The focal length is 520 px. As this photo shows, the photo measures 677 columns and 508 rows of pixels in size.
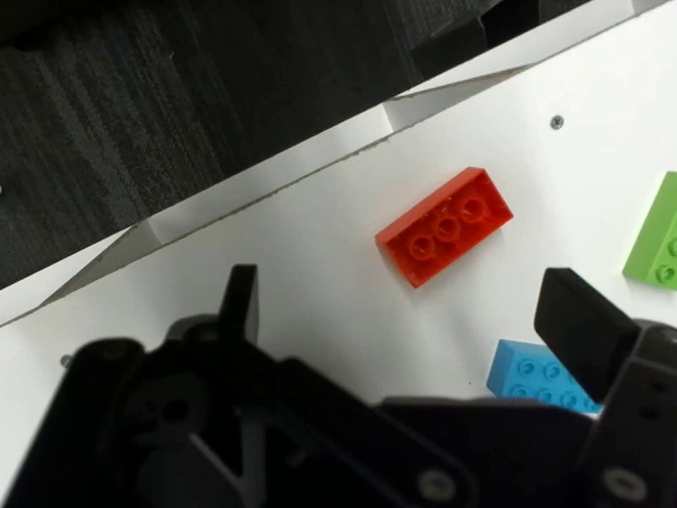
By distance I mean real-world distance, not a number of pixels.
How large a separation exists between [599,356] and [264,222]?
7.27 inches

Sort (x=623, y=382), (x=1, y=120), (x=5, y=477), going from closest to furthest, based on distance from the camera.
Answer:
1. (x=623, y=382)
2. (x=5, y=477)
3. (x=1, y=120)

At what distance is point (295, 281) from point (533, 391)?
0.500ft

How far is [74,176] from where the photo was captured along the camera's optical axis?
1.03 metres

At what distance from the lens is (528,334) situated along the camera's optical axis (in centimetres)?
32.2

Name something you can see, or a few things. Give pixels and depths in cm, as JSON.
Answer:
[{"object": "floor", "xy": [130, 142], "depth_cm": 104.0}]

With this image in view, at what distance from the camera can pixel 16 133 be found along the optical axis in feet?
3.27

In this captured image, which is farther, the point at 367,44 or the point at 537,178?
the point at 367,44

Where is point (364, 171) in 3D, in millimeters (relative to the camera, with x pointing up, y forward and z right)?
(45, 282, 14)

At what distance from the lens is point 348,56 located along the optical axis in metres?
1.09

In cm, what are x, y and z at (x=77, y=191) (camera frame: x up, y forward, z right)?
(13.0, 104.3, -54.5)

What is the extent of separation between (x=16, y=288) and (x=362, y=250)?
1.571 feet

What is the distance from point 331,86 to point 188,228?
62.4cm

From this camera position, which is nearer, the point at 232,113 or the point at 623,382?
the point at 623,382

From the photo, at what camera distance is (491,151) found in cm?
29.3

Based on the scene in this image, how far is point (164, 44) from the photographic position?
1011 mm

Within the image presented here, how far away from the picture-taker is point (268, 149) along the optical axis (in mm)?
1097

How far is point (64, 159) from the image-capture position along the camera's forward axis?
1025mm
